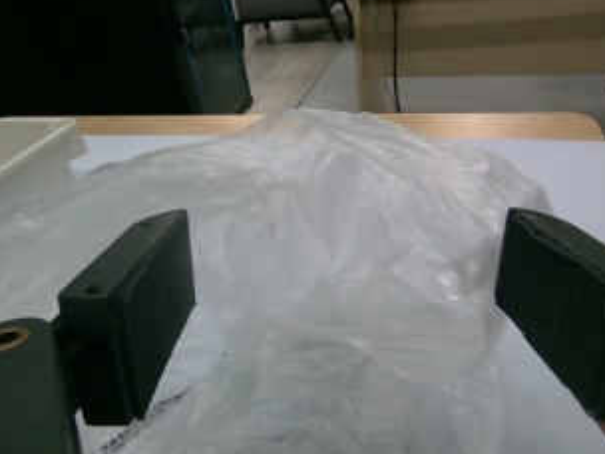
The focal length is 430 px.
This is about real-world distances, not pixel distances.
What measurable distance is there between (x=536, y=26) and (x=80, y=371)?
1.547 metres

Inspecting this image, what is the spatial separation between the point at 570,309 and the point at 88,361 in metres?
0.084

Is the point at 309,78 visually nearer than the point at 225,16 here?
No

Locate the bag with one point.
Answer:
[319,273]

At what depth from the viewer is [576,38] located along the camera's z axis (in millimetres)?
1254

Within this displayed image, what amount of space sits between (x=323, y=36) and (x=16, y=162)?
133.20 inches

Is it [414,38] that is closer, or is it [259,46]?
[414,38]

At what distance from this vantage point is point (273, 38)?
3513mm

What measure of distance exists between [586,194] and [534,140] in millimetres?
83

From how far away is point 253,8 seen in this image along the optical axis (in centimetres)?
294.7

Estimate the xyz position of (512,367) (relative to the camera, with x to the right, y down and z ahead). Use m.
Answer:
(0.099, 0.066, 0.199)

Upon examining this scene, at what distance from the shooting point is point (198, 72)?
168.6 centimetres

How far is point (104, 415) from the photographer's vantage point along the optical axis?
2.90 inches

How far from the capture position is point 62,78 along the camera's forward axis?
138.4 centimetres

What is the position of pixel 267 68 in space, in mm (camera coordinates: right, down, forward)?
(-229, -1058, 2889)

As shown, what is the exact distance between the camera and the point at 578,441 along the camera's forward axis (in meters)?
0.169

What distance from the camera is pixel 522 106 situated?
6.307 ft

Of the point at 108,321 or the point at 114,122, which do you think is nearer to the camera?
the point at 108,321
